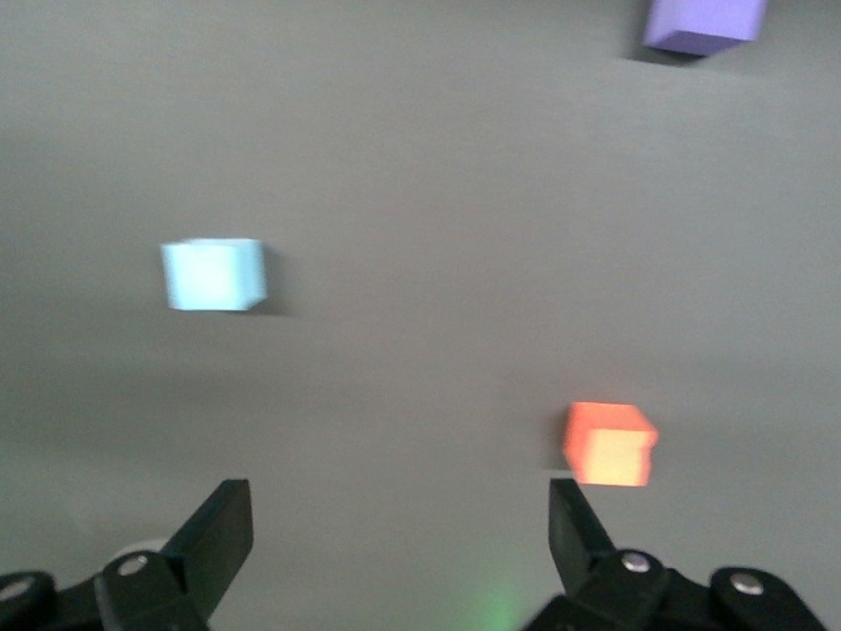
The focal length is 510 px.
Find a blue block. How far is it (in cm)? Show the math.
Position in the image: (214, 275)
Edge pixels: (214, 239), (214, 309)
Span in pixels = 309 - 239 = 70 px
Real span: about 6.3 cm
Depth = focal length * real span / span in pixels = 510 * 6.3 / 70 = 45.9 cm
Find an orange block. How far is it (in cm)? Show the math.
Position in the image: (609, 441)
Edge pixels: (564, 441), (652, 446)
Span in pixels = sqrt((652 - 564)^2 + (446 - 441)^2) = 88 px
Real span: about 9.3 cm
Depth = focal length * real span / span in pixels = 510 * 9.3 / 88 = 53.9 cm
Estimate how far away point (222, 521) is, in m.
0.132
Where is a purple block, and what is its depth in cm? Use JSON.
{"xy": [697, 26], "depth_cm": 40.2}
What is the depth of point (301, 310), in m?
0.525
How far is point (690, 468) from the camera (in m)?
0.576
